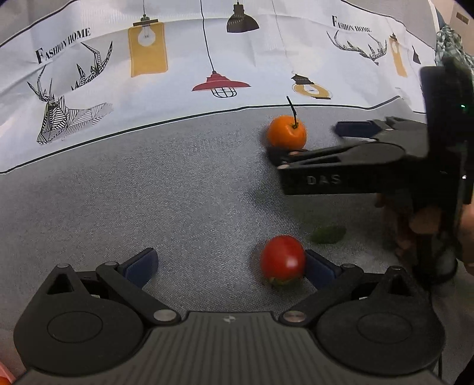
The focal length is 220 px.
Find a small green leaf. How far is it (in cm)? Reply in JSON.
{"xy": [329, 234], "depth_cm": 16.3}
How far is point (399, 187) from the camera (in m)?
0.10
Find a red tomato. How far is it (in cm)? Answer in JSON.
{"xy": [282, 259], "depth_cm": 13.2}
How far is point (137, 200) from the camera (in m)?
0.17
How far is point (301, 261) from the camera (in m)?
0.13
